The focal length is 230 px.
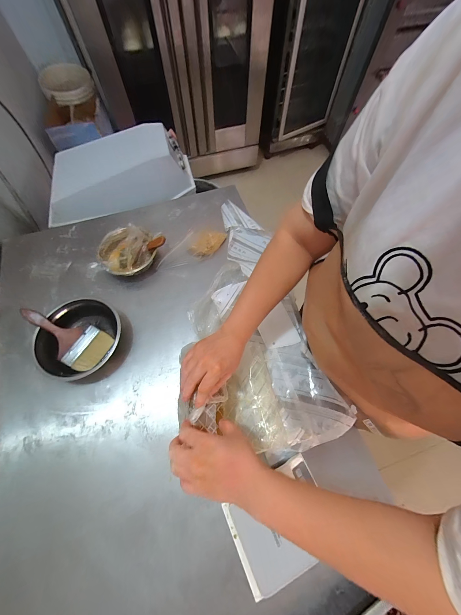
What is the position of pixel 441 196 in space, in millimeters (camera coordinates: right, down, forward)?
(169, -89, 181)

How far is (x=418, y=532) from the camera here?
23.2 cm

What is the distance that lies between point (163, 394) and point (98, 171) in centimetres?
102.9

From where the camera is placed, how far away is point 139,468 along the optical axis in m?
0.48

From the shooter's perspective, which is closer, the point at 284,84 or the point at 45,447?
the point at 45,447

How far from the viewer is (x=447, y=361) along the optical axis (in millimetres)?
193

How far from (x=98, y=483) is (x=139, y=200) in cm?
96.6

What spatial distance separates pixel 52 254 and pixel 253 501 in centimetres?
82.5

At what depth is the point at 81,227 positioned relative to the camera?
29.43 inches

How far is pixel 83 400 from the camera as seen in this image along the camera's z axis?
0.53 meters

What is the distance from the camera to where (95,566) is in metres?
0.43

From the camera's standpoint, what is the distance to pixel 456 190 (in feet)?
0.57

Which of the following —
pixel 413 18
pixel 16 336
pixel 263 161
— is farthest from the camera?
pixel 263 161

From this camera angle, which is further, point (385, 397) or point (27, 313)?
point (27, 313)

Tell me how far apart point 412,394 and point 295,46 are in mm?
2040

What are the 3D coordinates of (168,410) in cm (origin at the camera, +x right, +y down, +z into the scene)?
(-14.3, 23.7, 52.4)

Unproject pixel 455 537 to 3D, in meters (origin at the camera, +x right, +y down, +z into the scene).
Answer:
(0.206, 0.211, 0.208)

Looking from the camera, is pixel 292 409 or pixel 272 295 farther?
pixel 292 409

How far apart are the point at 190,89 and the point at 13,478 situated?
1894mm

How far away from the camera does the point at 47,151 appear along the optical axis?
47.96 inches

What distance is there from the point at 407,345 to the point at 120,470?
0.57 metres

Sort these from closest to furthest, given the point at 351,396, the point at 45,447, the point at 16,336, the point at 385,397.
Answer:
the point at 385,397 → the point at 351,396 → the point at 45,447 → the point at 16,336

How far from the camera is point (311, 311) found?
1.201ft
